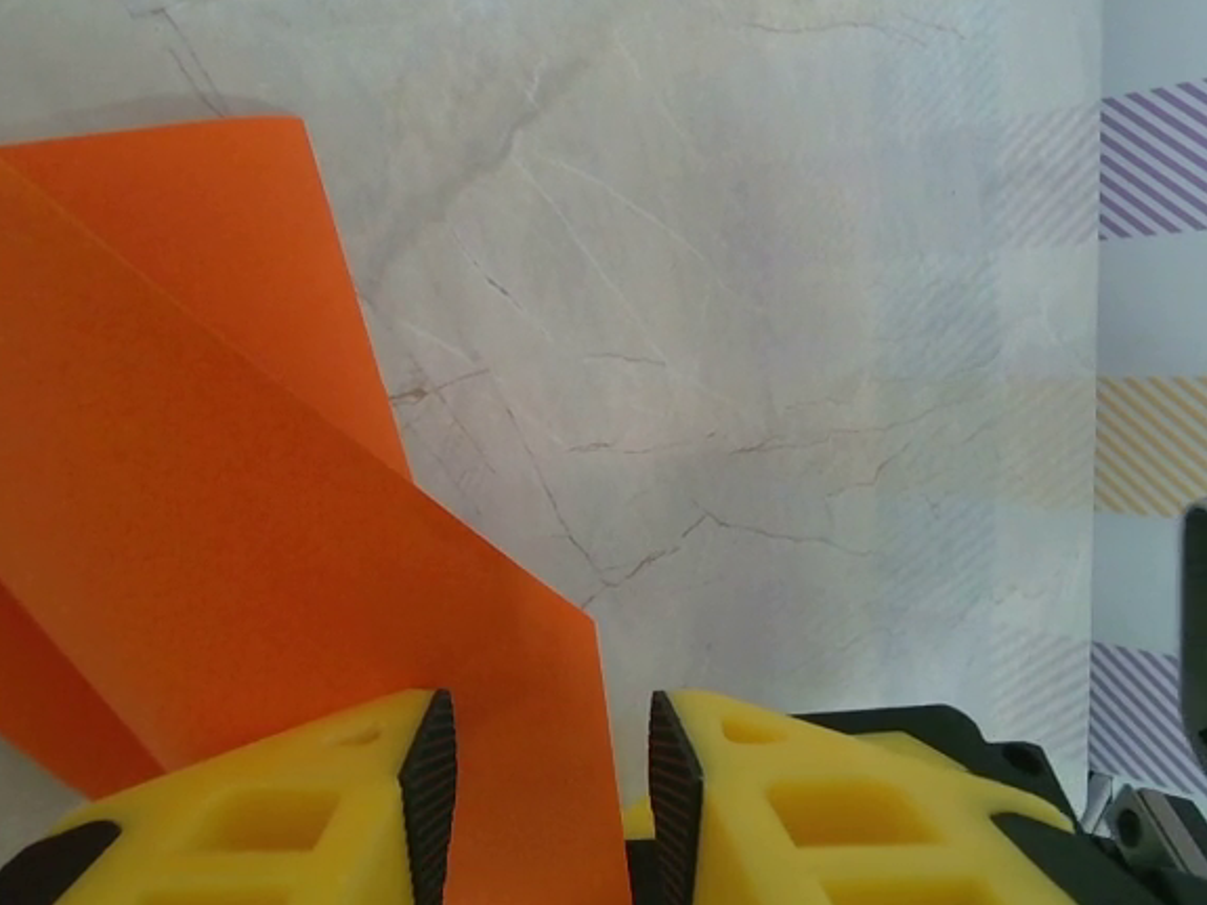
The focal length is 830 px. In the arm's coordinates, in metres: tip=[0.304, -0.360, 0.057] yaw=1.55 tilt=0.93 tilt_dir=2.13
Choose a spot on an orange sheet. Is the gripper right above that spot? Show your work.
Orange sheet: at (231, 555)
Spot straight below the gripper: (493, 713)
Offset right in the picture: about -0.027 m
Offset up in the picture: about 0.021 m
Picture right, in the arm's axes = (cos(yaw), sin(yaw)) = (cos(1.55), sin(1.55)) = (0.021, 1.000)
Picture up, in the arm's axes = (-sin(yaw), cos(yaw)) = (-1.000, 0.021)
Move = offset right * picture right + offset up * picture up = -0.027 * (0.021, 1.000) + 0.021 * (-1.000, 0.021) = (-0.022, -0.027) m
Target = tip + move = (0.304, -0.360) + (-0.022, -0.027) = (0.282, -0.387) m
Distance to move = sqrt((-0.022)^2 + (-0.027)^2) = 0.035 m
Lined up (within 0.02 m)? 0.035 >= 0.02, so no
